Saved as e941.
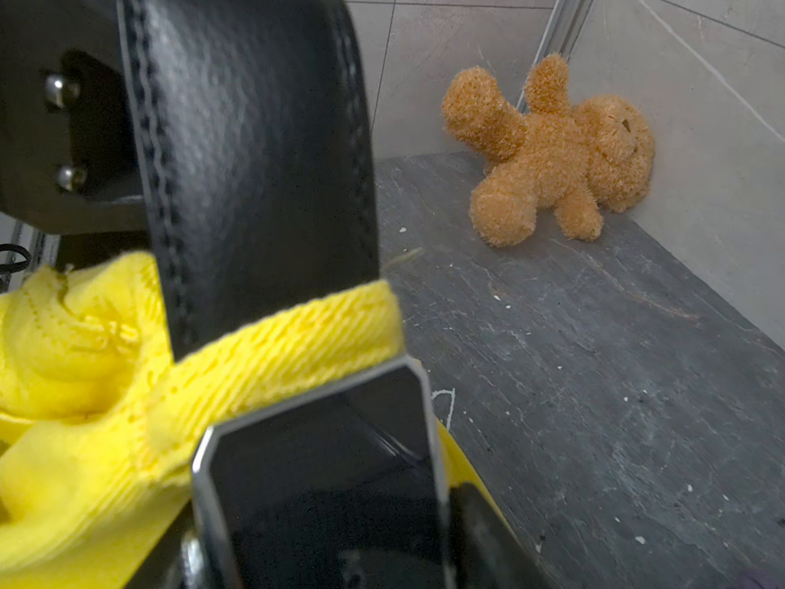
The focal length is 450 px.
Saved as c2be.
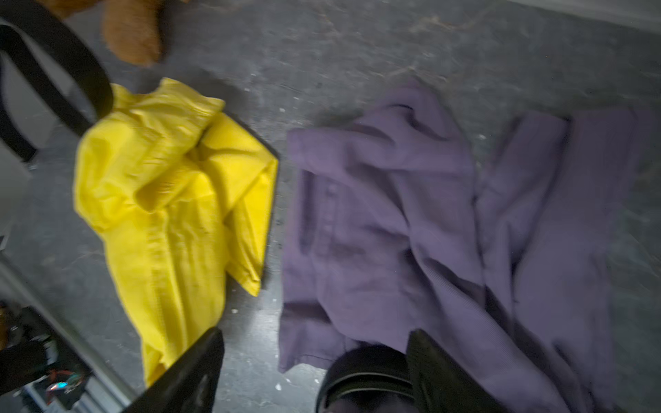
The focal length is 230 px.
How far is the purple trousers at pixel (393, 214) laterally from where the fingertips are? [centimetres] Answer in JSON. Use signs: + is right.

{"right_cm": 8.4}

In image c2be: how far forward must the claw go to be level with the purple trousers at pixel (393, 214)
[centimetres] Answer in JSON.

{"estimate_cm": 17.3}

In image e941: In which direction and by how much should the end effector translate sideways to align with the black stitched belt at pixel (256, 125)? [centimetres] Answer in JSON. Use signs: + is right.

{"right_cm": -1.3}

